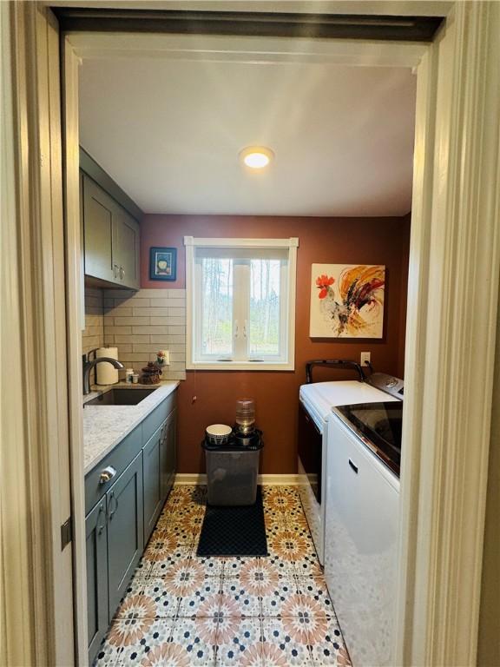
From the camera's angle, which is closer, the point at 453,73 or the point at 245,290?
the point at 453,73

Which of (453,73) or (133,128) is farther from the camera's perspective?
(133,128)

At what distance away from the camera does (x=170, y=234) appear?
2.27 meters

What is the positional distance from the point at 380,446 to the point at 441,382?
0.55m

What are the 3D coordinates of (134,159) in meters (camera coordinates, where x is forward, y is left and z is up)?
(1.48, 0.63, 0.94)

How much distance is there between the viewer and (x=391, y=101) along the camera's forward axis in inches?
41.8

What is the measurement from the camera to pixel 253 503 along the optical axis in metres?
2.09

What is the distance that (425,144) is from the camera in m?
0.53

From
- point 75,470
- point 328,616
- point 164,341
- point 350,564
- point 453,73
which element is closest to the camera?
point 453,73

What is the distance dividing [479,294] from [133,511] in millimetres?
1693

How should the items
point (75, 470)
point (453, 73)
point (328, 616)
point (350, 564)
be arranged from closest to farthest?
point (453, 73), point (75, 470), point (350, 564), point (328, 616)

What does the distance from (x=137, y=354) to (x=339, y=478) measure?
70.8 inches

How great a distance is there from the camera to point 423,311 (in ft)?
1.75

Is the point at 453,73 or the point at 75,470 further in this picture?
the point at 75,470

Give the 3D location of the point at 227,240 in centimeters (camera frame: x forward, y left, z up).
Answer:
(226, 18, 77)

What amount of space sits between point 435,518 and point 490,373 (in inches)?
10.9

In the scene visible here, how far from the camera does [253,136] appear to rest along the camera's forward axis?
1.28 meters

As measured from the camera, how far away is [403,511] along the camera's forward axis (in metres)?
0.57

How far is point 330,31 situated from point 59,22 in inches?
21.3

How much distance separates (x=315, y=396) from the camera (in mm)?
1817

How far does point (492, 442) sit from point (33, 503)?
82 centimetres

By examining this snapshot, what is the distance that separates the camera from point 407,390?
0.57 metres

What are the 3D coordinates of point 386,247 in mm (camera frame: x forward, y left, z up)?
(2297, -1148, 718)
